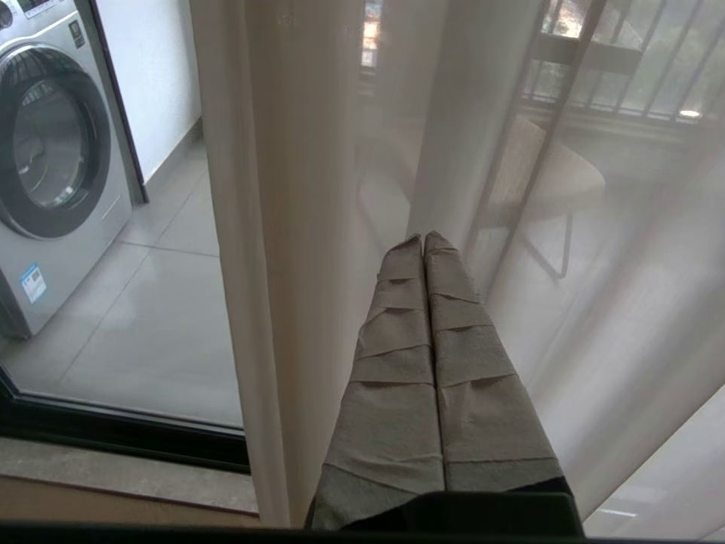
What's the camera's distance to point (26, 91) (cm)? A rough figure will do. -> It's 113 centimetres away.
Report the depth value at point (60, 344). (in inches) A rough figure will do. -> It's about 53 inches away.
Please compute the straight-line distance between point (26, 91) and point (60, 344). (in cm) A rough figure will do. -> Estimated: 64 centimetres.
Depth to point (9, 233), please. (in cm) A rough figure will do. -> It's roughly 116 centimetres from the lens.
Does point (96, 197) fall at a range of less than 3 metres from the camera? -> Yes.
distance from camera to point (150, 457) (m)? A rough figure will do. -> 1.11 metres, roughly.
